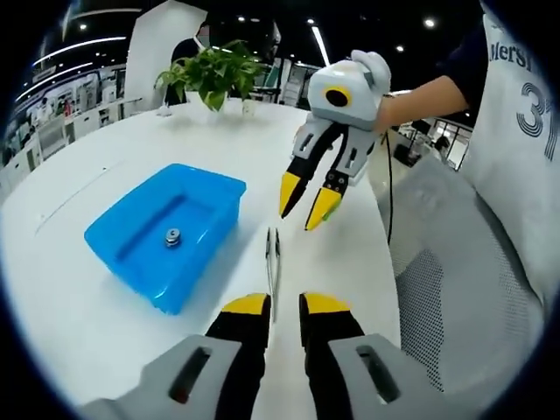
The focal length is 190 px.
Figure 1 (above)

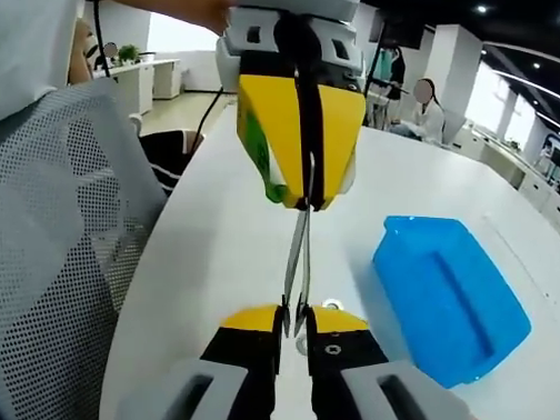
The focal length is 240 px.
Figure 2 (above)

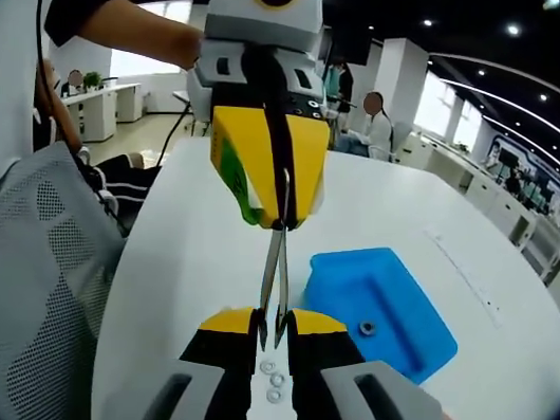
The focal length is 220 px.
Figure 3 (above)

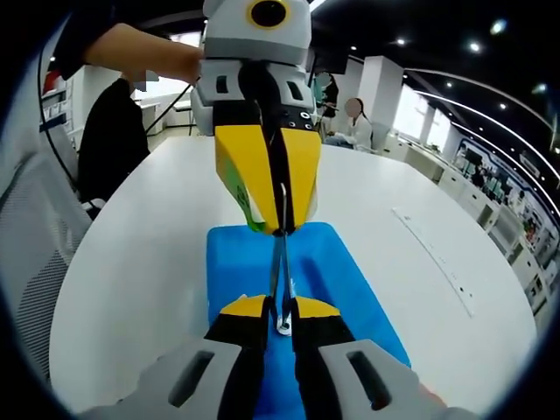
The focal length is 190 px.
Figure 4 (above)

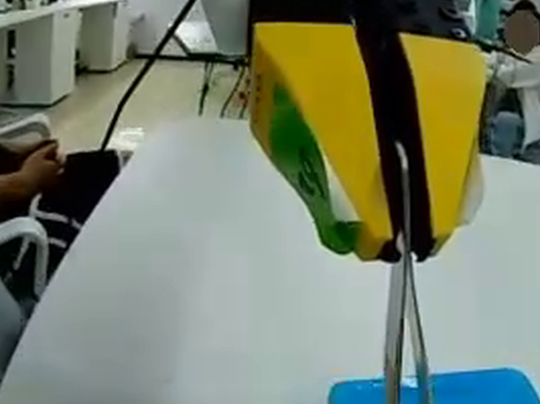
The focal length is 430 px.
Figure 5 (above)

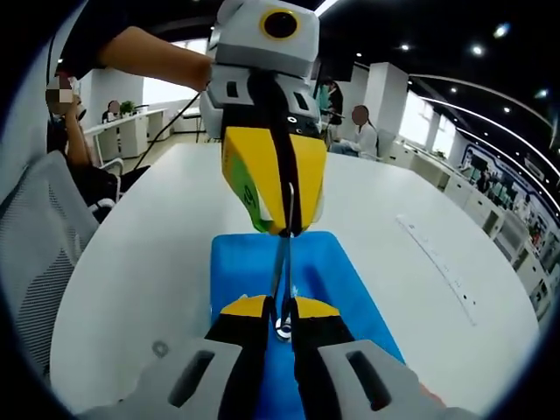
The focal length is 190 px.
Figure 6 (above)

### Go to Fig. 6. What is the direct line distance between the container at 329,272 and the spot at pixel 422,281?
0.170 meters

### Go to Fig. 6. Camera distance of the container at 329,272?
0.181 meters

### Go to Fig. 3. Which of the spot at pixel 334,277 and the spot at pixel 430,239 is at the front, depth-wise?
The spot at pixel 334,277

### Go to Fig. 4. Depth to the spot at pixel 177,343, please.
0.108 meters

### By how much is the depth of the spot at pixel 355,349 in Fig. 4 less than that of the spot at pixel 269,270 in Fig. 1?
0.139 meters

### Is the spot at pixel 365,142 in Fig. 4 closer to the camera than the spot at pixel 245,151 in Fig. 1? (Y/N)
N

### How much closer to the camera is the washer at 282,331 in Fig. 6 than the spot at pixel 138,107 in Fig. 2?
2.418 meters

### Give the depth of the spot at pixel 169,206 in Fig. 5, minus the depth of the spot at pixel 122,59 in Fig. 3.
-2.310 meters

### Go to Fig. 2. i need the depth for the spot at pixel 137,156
0.220 meters

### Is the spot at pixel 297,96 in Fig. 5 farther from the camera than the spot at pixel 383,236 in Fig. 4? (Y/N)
N

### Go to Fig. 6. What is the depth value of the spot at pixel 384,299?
0.182 meters

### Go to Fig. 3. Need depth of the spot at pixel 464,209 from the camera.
0.653 meters

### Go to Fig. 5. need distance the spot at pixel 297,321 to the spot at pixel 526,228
0.356 meters

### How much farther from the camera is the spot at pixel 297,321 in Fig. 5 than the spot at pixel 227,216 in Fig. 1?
0.122 meters

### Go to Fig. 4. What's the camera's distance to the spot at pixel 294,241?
0.188 meters

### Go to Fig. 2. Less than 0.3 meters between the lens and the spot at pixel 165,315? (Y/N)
Y

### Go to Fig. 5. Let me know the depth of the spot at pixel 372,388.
0.205 meters

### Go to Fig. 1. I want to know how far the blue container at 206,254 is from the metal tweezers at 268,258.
0.070 meters

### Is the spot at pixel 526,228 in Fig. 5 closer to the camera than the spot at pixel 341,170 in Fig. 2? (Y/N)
N

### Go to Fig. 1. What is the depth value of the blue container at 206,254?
0.166 meters

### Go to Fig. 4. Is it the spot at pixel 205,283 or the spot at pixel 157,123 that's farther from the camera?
The spot at pixel 157,123

